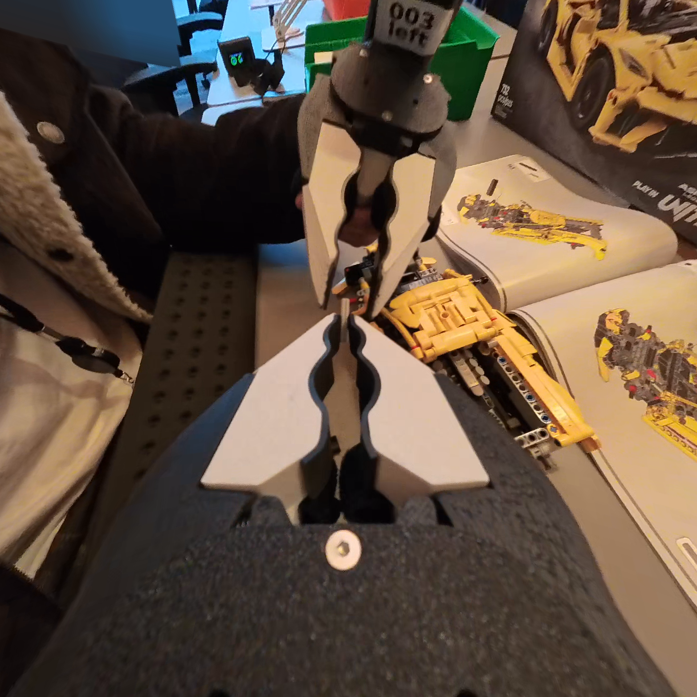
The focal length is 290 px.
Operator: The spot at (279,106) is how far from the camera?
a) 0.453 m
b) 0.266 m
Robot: b
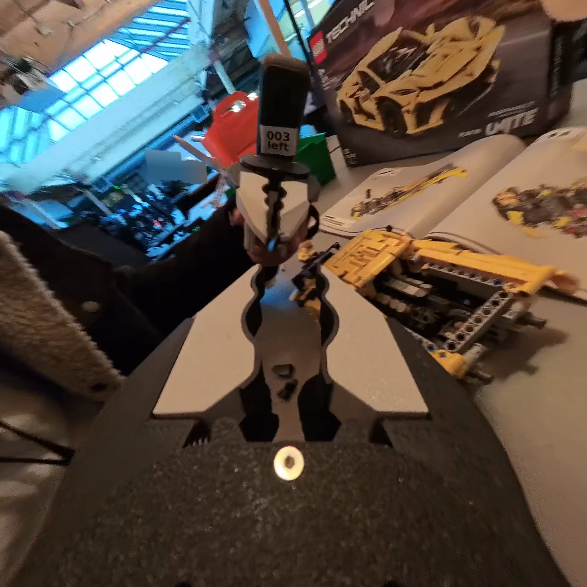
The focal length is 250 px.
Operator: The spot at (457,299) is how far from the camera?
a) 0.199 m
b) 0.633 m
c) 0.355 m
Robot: a
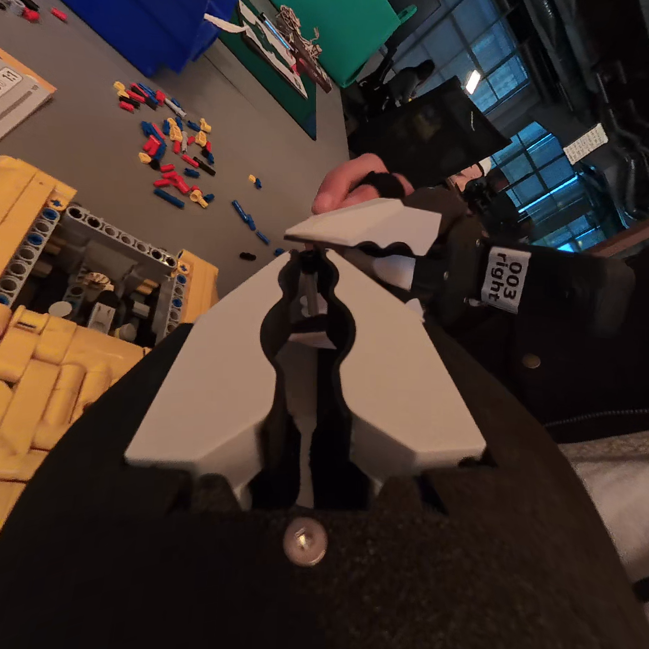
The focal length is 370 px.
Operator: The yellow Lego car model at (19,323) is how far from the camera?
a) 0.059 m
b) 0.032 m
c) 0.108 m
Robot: c
